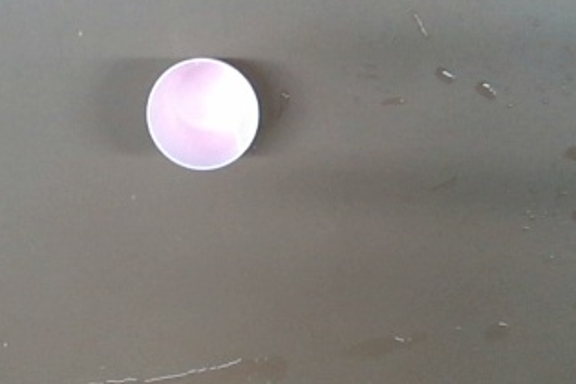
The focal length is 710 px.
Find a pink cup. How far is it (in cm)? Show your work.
Location: (203, 105)
Opposite edges: (147, 114), (258, 114)
Size in the image = 258 - 147 = 111 px
True size ≈ 8.1 cm
Depth = focal length · true size / size in the image = 710 · 8.1 / 111 = 51.8 cm
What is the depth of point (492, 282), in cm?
60.5
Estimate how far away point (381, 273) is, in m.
0.605
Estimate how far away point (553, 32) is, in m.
0.541
